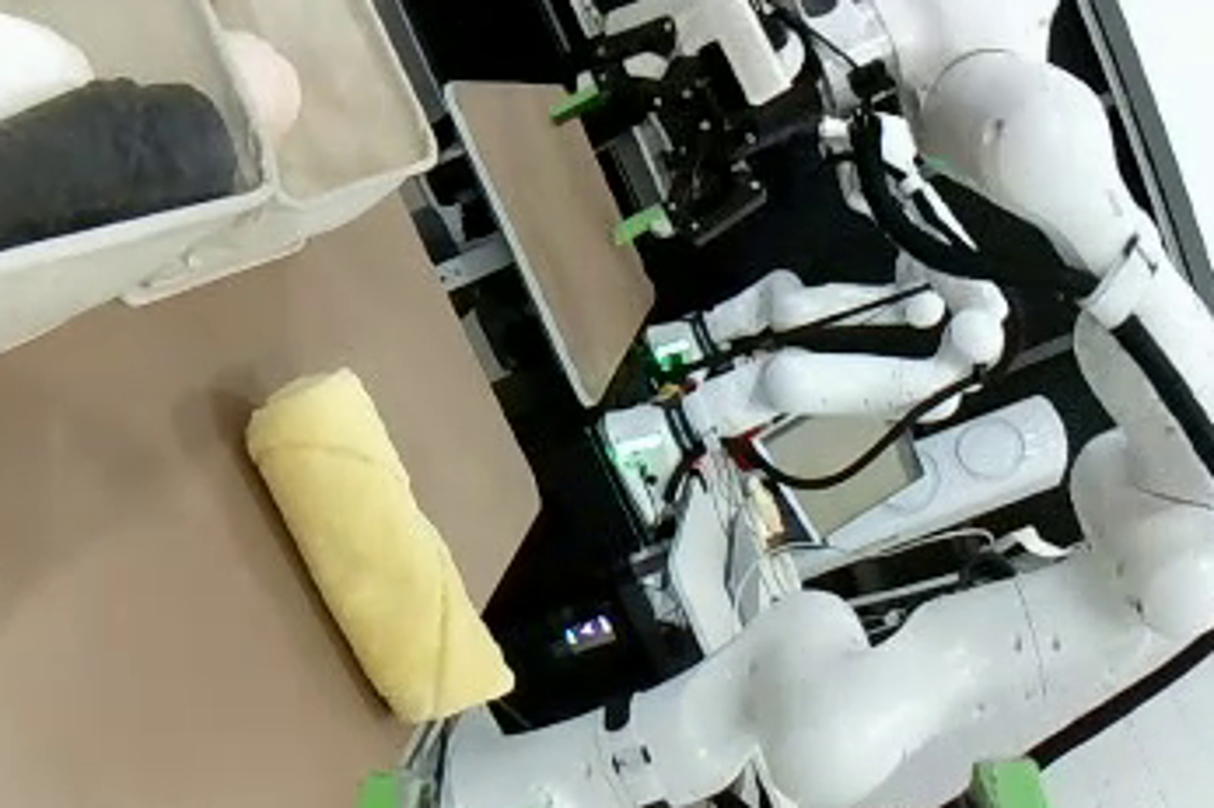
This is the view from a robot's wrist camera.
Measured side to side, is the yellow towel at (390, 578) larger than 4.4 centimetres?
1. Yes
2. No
1. Yes
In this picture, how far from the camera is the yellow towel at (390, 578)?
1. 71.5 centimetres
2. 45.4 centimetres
1. 71.5 centimetres
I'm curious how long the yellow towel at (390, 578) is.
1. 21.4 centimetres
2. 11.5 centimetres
1. 21.4 centimetres
